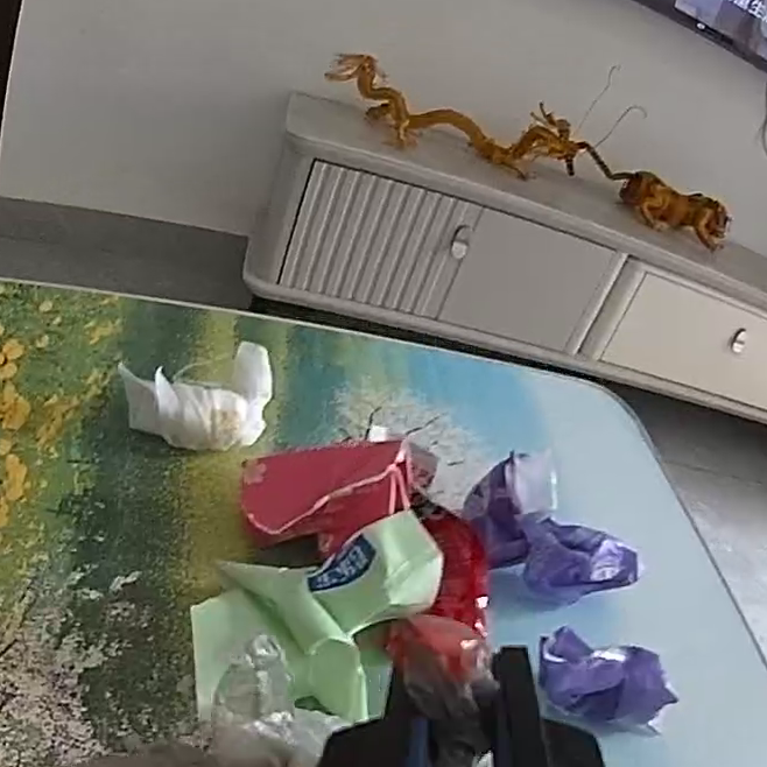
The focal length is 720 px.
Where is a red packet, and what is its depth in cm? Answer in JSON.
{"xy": [332, 493], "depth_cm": 27.8}
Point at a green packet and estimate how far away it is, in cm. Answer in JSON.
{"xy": [321, 613], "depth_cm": 24.1}
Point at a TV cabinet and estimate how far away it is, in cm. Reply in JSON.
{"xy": [589, 301], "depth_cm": 128.1}
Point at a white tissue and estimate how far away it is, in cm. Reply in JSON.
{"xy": [203, 405], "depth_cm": 31.4}
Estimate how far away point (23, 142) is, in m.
1.126
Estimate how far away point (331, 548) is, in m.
0.295
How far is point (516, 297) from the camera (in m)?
1.248
